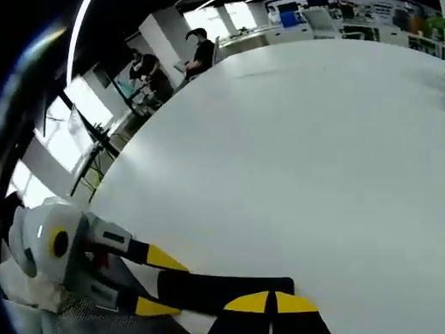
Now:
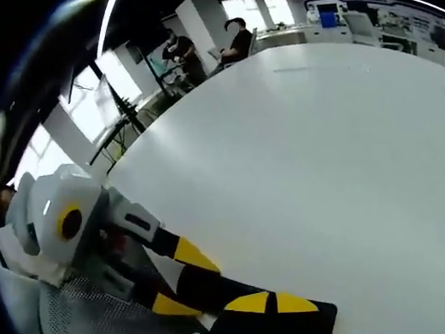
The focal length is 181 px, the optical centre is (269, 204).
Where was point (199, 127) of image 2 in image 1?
[169, 142]
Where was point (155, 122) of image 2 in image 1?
[128, 144]
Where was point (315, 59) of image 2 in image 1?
[275, 59]
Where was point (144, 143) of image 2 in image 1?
[120, 165]
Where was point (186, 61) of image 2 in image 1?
[153, 79]
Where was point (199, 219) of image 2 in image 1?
[176, 229]
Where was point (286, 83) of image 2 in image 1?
[248, 87]
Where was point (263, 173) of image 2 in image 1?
[230, 176]
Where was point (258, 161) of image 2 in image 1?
[225, 166]
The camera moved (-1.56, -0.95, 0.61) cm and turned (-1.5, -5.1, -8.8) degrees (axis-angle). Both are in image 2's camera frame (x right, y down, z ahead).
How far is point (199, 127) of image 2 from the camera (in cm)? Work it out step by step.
Same point in image 1: (169, 142)
Lens distortion: too large to triangulate
Depth by eye ≈ 36.8 cm
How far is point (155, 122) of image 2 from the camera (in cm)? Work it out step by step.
Same point in image 1: (128, 144)
Lens distortion: too large to triangulate
Depth by eye ≈ 58.4 cm
